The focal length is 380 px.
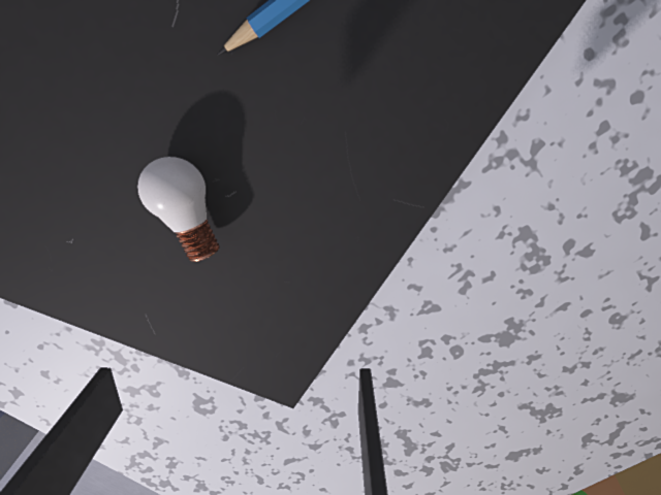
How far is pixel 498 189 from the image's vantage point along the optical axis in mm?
199

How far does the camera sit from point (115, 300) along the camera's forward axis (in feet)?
0.737

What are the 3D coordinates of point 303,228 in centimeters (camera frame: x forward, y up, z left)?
(20.5, 1.0, 1.5)

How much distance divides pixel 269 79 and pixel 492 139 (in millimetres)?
111

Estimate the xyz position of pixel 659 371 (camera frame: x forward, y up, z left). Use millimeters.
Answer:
(256, -84, -221)

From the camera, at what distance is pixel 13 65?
0.169m

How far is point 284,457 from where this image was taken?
292mm

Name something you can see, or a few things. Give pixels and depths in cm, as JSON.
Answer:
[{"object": "bulb", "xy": [179, 203], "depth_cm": 17.0}]

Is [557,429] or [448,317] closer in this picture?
[448,317]

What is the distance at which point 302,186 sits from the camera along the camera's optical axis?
0.639 ft

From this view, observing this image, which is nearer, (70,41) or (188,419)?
(70,41)

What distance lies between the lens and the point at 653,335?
0.243m

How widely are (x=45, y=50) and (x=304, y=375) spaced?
21.9 cm

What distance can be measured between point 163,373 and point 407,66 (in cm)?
23.5

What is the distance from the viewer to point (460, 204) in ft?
0.665

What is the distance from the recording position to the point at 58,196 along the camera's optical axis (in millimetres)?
196

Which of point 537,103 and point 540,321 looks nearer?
point 537,103

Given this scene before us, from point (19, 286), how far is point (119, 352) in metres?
0.068
